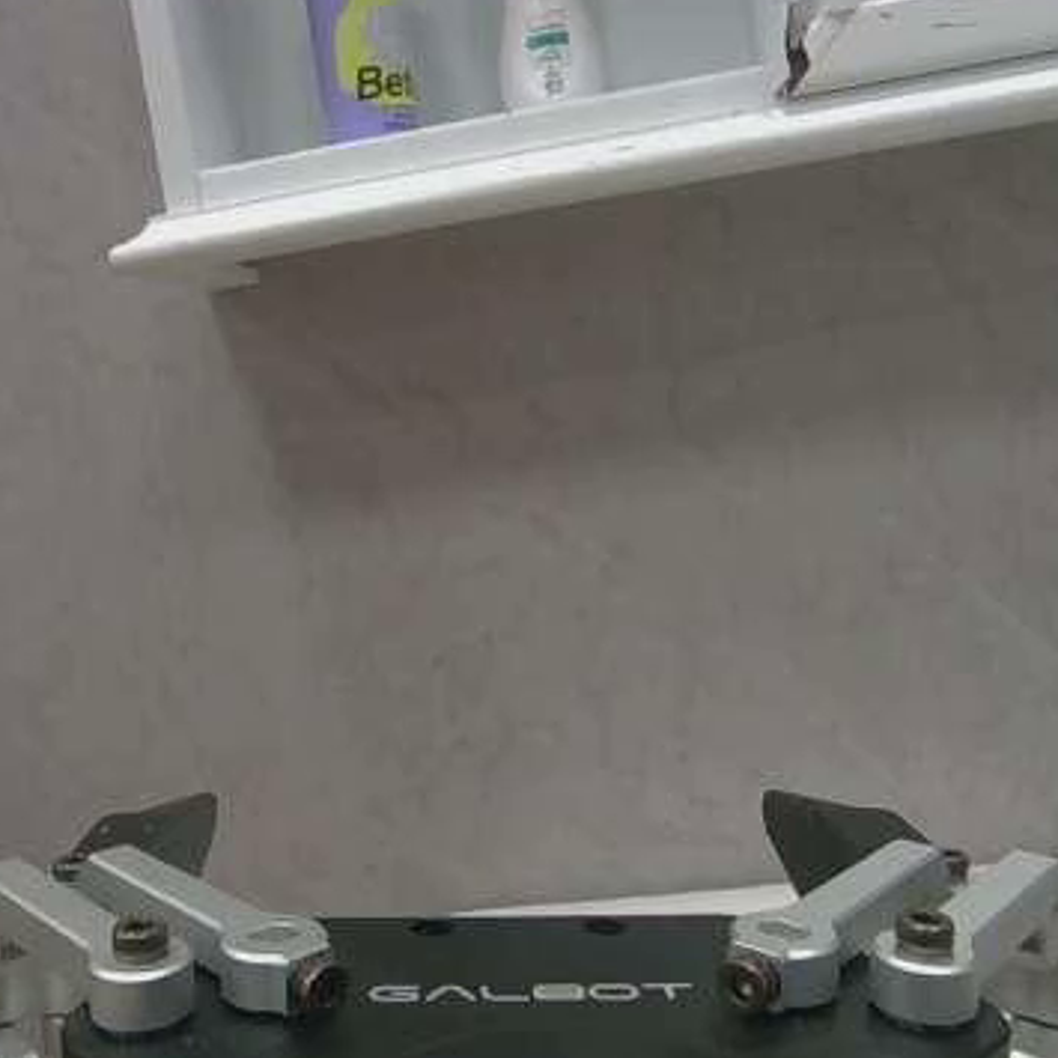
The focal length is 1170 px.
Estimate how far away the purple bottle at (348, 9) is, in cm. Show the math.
Physical size ≈ 4.2 cm
Opposite edges: (310, 16), (401, 1)
Size in the image = √((401 − 310)² + (16 − 1)²) = 92 px
Distance = focal length × physical size / size in the image = 1170 × 4.2 / 92 = 53.4 cm
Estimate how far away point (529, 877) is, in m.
0.656
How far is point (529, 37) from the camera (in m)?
0.540
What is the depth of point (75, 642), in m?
0.676
